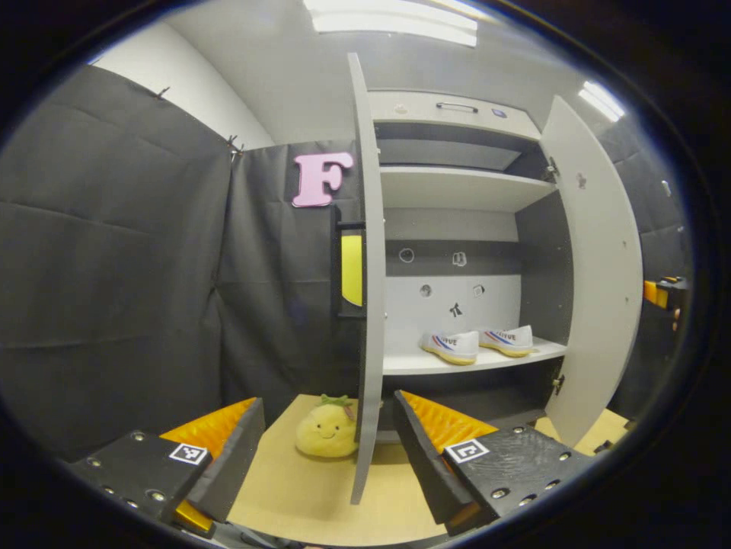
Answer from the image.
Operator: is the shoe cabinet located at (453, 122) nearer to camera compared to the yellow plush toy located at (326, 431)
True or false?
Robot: True
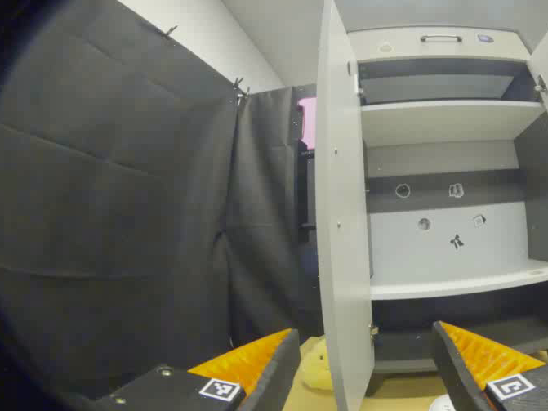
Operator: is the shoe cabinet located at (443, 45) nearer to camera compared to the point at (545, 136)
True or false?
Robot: False
